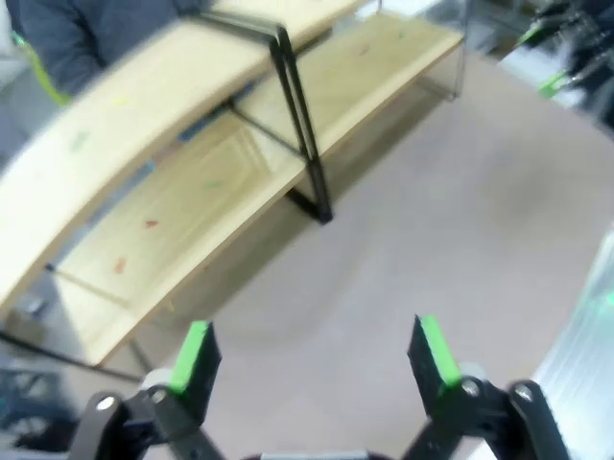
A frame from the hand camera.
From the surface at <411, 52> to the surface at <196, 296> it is 57 cm.
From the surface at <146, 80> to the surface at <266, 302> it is 38 cm.
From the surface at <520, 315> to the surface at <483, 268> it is 10 cm.
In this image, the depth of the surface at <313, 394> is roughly 48 cm.
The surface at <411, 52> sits 54 cm from the camera.
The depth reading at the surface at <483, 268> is 52 cm.
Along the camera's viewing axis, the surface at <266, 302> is 56 cm out.
